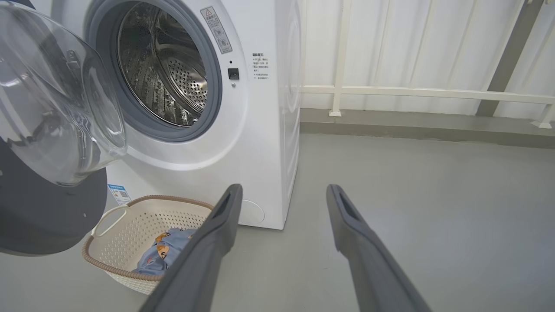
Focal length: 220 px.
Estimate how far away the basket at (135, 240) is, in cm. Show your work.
Actual size ≈ 22.8 cm
Edge pixels: (110, 276), (169, 196)
Apparent size = √((169 − 110)² + (276 − 196)²) = 99 px
Depth = focal length × actual size ÷ apparent size = 220 × 22.8 ÷ 99 = 50.7 cm
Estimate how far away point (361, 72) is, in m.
1.145
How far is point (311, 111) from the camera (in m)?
1.310
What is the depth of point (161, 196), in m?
0.606
